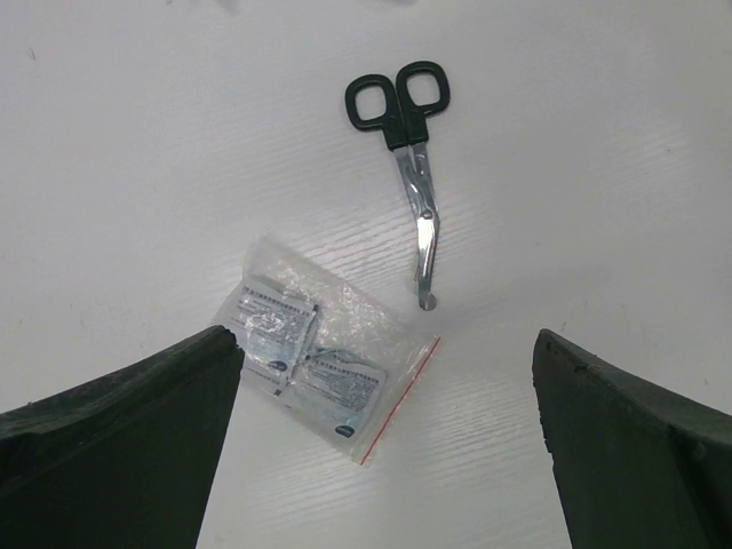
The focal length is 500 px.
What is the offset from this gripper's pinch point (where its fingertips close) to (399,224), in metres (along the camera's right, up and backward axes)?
(0.015, 0.048, -0.148)

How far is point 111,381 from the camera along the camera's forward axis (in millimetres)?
102

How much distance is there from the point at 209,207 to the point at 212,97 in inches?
2.66

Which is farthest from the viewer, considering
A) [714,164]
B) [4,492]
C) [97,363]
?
[97,363]

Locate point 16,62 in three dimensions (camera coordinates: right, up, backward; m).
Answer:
(-0.218, 0.133, -0.324)

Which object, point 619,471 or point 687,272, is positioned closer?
point 619,471

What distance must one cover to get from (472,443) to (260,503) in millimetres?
134

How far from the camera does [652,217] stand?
283 millimetres

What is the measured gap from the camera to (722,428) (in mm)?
71

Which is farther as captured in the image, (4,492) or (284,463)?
(284,463)

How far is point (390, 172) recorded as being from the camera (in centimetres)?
29.8

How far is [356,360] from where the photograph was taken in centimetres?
29.7

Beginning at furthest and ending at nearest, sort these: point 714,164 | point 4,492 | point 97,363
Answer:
point 97,363 → point 714,164 → point 4,492

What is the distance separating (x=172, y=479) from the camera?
0.108m

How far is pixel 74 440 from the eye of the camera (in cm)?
7.8

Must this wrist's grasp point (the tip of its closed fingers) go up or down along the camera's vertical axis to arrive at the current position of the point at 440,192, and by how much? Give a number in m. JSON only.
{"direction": "up", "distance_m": 0.067}

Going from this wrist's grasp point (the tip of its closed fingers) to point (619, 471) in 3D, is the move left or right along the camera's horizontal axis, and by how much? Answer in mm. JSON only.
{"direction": "right", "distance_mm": 39}

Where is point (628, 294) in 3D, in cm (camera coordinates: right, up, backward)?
(15.6, -1.2, -28.3)

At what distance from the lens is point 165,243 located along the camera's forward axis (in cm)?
31.1

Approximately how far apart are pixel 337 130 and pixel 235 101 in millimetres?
66

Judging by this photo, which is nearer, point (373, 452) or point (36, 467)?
point (36, 467)

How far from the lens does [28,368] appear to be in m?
0.319

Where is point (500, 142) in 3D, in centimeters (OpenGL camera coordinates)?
(8.1, 7.9, -29.3)

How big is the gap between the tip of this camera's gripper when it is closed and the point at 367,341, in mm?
149

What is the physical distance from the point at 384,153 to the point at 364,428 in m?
0.165

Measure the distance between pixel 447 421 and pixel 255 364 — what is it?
120 mm

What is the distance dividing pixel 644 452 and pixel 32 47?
0.393 metres
